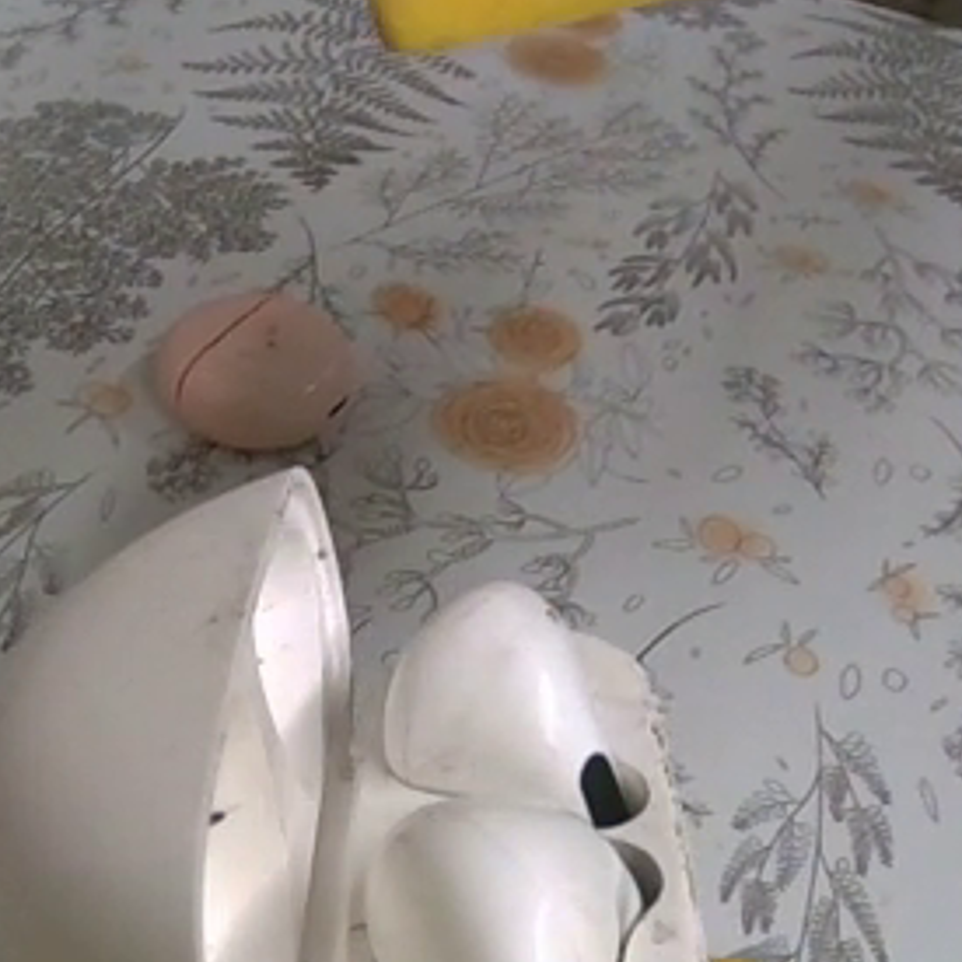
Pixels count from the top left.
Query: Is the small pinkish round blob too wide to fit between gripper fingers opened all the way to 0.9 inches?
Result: Yes.
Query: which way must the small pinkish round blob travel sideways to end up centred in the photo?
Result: Right.
